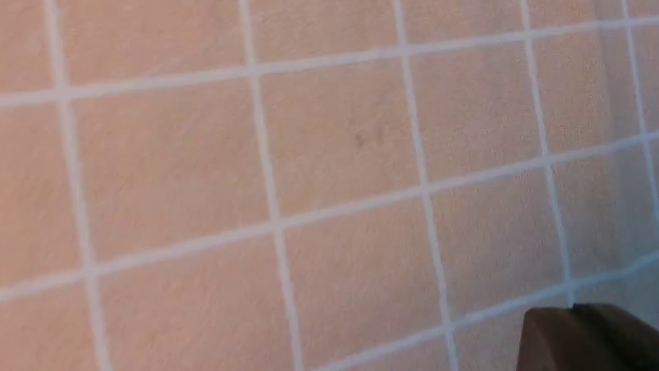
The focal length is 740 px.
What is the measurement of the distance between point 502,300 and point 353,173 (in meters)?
0.065

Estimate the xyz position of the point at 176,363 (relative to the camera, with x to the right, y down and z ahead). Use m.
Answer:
(-0.036, 0.042, 0.175)

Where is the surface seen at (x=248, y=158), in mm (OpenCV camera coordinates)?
(-21, -7, 187)

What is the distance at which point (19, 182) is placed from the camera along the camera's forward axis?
158 millimetres

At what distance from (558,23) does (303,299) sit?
0.409 feet

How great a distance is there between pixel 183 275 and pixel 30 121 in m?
0.050

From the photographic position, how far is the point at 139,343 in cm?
17.1

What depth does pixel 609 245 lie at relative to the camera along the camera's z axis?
25.2 cm

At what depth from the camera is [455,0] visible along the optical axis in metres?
0.223

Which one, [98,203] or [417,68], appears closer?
[98,203]

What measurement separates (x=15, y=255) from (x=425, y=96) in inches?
4.70

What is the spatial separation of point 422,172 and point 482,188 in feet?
0.075

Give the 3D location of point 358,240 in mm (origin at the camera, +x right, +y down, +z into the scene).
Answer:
(8, 15, 203)

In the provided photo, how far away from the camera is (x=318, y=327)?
7.70 inches

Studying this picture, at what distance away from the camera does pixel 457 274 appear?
0.220m

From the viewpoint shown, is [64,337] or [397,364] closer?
[64,337]

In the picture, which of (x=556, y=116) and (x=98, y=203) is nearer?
(x=98, y=203)

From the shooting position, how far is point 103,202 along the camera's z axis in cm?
16.8

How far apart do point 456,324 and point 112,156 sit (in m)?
0.111

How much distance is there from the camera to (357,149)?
20.4 centimetres

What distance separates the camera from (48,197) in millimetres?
161
